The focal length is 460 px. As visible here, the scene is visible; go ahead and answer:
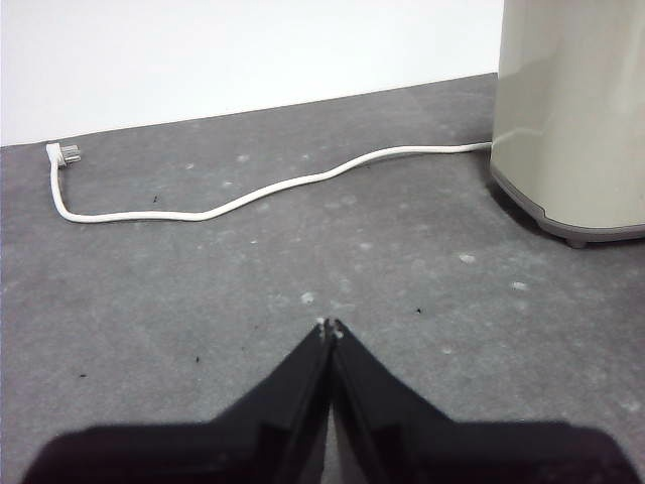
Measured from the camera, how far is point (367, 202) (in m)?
0.433

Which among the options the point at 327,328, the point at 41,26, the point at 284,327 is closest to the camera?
the point at 327,328

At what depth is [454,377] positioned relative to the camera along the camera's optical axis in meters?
0.256

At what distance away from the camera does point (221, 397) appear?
26.2 cm

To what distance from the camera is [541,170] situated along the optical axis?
0.331 metres

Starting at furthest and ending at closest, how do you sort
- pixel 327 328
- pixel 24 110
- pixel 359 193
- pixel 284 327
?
pixel 24 110 > pixel 359 193 > pixel 284 327 > pixel 327 328

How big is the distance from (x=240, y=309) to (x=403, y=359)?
0.122 metres

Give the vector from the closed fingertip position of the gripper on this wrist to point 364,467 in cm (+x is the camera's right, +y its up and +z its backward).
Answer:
(0.6, -1.3, 5.2)

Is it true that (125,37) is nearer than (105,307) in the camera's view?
No

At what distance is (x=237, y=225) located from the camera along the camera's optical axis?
1.383ft

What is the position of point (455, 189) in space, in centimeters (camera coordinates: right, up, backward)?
(11.9, 5.1, -43.7)

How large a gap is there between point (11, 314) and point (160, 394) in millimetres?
167

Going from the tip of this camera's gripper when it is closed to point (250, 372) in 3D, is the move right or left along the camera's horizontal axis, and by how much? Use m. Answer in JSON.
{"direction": "left", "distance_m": 0.048}

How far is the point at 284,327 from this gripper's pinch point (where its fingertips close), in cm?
17.6

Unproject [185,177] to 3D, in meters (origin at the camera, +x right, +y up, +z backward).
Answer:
(-0.165, 0.074, -0.525)

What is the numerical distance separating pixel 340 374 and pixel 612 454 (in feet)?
0.189

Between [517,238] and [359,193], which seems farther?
[359,193]

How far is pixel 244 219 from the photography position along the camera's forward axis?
1.408 feet

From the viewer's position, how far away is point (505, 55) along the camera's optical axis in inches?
13.87

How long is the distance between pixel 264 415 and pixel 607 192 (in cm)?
30.3

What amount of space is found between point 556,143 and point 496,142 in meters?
0.090

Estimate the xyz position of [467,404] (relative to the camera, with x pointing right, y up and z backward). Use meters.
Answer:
(0.072, -0.085, -0.240)

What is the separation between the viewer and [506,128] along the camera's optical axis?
0.372 meters

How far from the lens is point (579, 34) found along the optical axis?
269 mm

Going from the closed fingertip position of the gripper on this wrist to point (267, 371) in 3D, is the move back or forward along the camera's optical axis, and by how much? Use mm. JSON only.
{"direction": "forward", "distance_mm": 141}

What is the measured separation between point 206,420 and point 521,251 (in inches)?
9.78

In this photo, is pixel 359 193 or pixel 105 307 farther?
pixel 359 193
